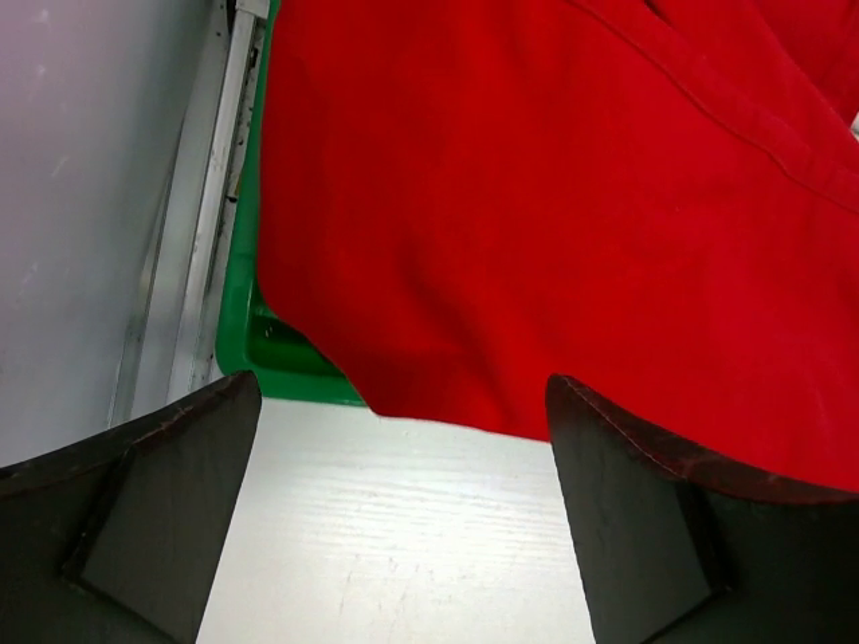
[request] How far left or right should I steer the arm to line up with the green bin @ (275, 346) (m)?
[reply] 0.052 meters left
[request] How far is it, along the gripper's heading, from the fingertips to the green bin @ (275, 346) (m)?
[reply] around 0.045 meters
